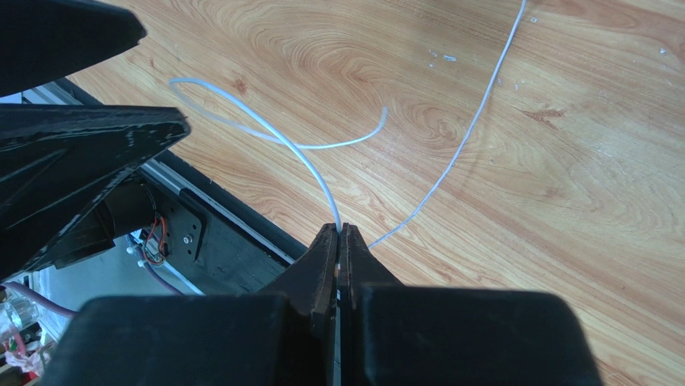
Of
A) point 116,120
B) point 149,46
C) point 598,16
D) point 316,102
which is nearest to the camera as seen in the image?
point 116,120

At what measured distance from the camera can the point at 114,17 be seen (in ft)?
0.43

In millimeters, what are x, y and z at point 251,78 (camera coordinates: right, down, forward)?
(-82, -108, 329)

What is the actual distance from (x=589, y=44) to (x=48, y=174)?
274mm

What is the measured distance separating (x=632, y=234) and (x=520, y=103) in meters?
0.11

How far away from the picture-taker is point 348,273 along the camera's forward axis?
9.0 centimetres

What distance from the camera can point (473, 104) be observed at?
0.24m

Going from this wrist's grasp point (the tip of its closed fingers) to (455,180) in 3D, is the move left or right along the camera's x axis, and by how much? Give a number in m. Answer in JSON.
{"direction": "right", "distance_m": 0.091}

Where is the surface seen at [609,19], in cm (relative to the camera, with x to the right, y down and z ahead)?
(15.7, -10.0, 19.8)

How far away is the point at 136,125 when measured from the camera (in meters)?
0.11

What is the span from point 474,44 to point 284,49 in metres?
0.16

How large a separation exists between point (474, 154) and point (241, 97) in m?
0.22

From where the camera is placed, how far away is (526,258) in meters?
0.26

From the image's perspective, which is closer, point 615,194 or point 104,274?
point 615,194

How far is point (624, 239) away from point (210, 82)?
374 millimetres

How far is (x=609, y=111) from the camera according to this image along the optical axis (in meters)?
0.21

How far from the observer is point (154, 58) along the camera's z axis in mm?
385

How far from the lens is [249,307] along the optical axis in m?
0.03

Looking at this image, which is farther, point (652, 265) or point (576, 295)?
point (576, 295)

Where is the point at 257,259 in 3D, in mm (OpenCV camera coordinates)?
(-91, 76, 389)

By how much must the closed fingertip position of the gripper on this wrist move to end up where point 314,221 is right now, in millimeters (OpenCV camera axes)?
(-22, 12, 191)

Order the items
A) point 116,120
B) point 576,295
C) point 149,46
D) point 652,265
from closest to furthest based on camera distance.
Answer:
point 116,120 < point 652,265 < point 576,295 < point 149,46

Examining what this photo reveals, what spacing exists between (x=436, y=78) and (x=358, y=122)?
7.1 cm

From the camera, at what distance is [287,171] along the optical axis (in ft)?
1.11

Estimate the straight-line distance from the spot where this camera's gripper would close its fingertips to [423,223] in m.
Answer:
0.15

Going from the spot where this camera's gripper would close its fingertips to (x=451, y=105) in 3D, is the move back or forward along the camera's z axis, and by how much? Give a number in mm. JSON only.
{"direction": "forward", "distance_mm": 102}

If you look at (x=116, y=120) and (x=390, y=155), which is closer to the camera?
(x=116, y=120)
